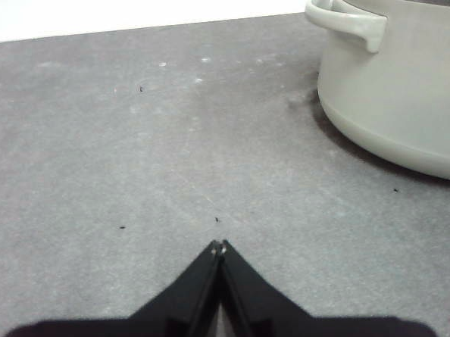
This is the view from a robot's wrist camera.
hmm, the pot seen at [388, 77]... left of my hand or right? right
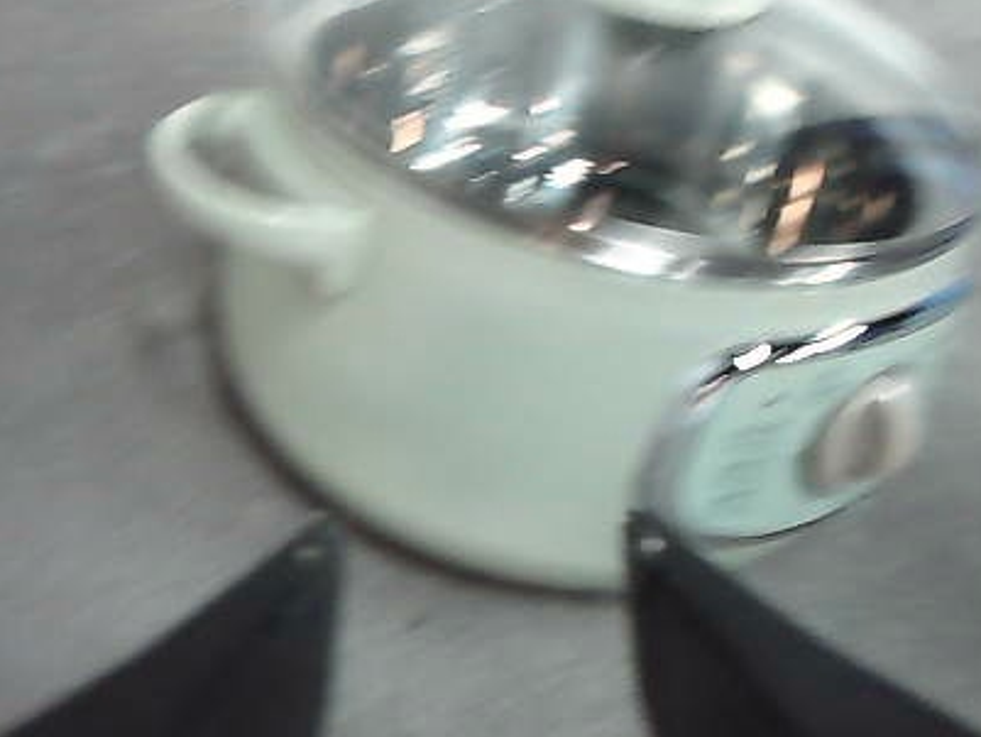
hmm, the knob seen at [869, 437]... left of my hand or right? right
